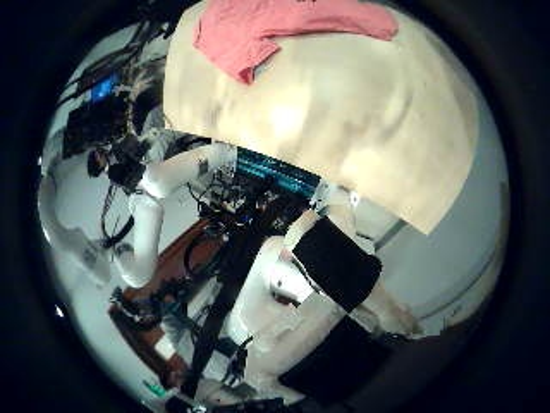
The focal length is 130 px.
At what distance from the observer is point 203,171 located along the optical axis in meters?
0.39

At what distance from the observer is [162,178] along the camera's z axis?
0.27 metres

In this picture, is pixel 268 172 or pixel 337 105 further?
pixel 268 172

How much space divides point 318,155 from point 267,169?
0.662 feet

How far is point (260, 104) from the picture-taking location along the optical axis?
0.29 meters

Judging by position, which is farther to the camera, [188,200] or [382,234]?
[188,200]

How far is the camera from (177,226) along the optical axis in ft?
4.85

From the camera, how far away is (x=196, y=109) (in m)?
0.38

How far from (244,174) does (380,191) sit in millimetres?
473

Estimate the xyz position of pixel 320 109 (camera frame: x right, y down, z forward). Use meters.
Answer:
(0.114, -0.215, 0.245)

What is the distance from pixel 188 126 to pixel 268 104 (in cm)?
39.1

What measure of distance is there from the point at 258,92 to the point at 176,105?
0.44 m

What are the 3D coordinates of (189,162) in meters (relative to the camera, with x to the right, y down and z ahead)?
(-0.242, -0.121, 0.338)

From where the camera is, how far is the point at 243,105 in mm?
314

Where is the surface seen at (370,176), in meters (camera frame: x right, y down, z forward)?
(0.249, -0.067, 0.271)

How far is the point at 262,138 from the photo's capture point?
351mm

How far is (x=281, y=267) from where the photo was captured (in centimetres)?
17.6

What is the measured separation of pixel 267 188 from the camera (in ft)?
1.46

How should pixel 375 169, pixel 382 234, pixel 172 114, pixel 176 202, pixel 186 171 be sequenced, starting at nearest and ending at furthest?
pixel 375 169, pixel 186 171, pixel 172 114, pixel 382 234, pixel 176 202

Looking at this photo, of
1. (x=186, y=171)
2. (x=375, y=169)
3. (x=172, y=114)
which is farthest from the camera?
(x=172, y=114)

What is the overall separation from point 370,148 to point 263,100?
0.958ft

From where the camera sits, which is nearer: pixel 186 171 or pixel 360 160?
pixel 360 160

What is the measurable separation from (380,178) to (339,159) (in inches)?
4.66
